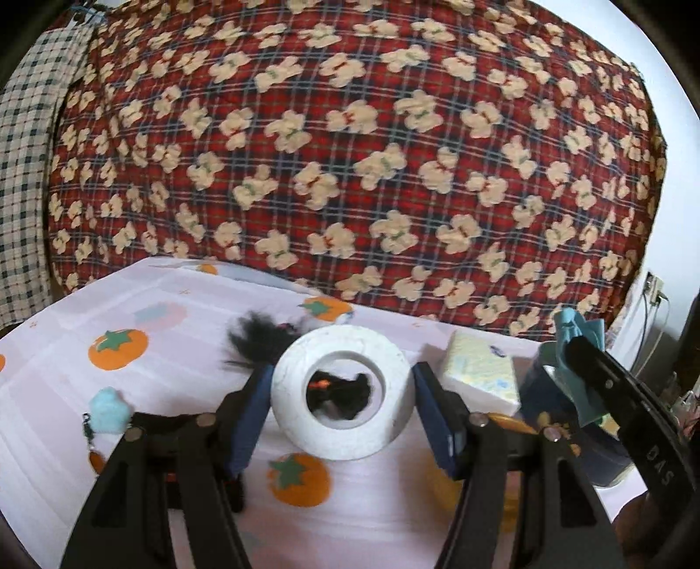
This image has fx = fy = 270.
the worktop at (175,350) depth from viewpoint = 10.4 inches.
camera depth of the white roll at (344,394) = 8.5 inches.
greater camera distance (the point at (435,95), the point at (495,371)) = The point at (435,95).
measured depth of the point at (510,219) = 15.2 inches.
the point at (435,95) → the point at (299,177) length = 10.3 inches.
